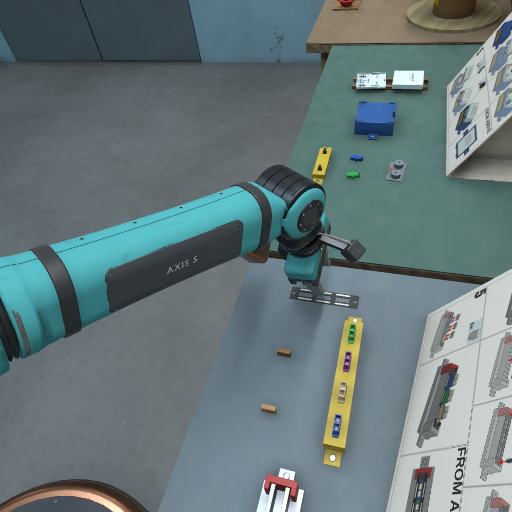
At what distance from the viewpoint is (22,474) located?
150.2cm

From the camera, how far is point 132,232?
446mm

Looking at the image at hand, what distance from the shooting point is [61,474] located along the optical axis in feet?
4.874

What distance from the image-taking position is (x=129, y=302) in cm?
45.2

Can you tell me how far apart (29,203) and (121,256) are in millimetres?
2420

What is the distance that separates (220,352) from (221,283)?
1158mm

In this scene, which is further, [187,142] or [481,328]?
[187,142]

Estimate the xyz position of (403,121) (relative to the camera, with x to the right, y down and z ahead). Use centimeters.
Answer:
(40.3, -36.8, 121.6)

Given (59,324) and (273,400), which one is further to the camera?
(273,400)

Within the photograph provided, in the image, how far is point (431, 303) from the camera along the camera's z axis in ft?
2.678

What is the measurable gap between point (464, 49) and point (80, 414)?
1.823 m

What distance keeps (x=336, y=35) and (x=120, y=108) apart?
1.981 meters

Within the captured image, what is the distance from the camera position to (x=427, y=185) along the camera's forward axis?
1031mm

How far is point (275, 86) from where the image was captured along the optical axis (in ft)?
10.130

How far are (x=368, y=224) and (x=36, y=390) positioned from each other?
1442mm

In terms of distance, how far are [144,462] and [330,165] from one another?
1128mm

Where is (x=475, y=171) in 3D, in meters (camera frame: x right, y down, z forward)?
(0.512, -0.197, 1.039)

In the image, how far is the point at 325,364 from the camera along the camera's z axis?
29.95 inches

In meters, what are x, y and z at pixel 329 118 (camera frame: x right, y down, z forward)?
(0.210, -0.393, 1.272)

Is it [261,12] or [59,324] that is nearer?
[59,324]

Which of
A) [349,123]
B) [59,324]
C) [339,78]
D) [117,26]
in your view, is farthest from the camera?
[117,26]

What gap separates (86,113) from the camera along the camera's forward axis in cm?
316.6

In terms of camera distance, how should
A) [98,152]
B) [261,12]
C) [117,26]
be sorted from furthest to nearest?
[117,26] → [261,12] → [98,152]
